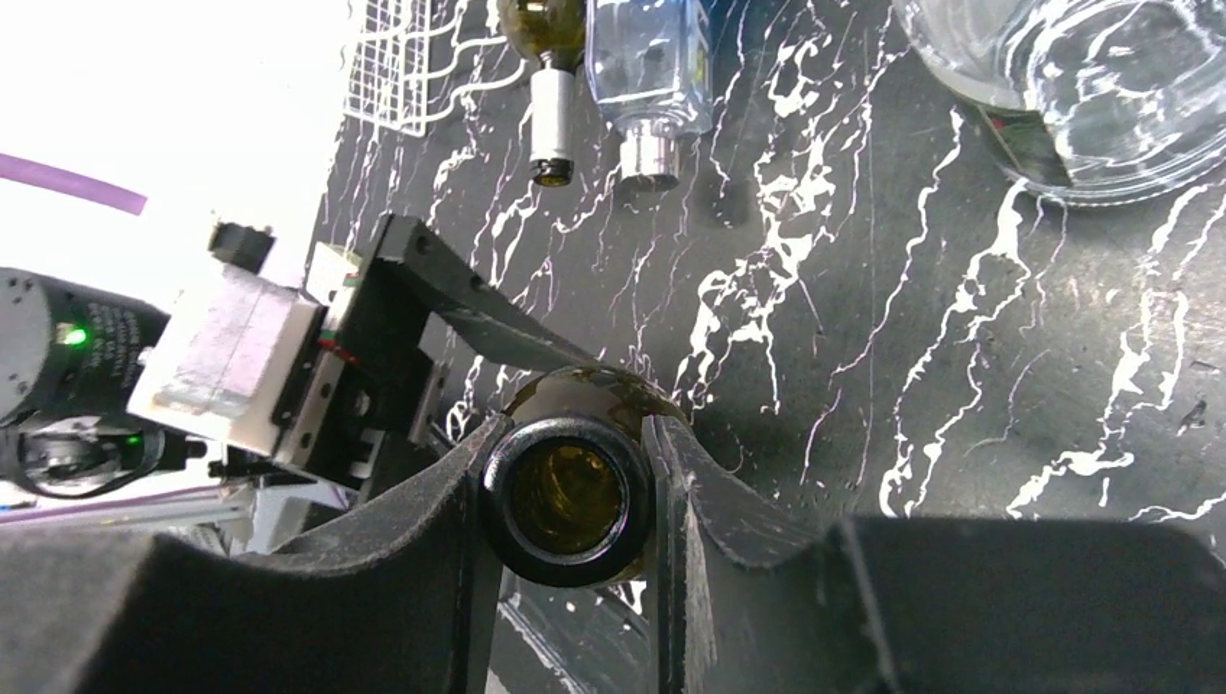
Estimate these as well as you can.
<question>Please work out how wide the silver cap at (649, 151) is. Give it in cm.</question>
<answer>Close to 3.1 centimeters.</answer>
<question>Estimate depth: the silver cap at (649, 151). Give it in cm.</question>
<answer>Depth: 34.3 centimeters.</answer>
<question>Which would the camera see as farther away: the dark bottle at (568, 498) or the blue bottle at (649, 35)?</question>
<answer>My answer is the blue bottle.</answer>
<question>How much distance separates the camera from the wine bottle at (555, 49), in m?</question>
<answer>That's 0.403 meters.</answer>
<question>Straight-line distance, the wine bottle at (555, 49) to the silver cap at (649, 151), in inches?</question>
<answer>4.7 inches or so.</answer>
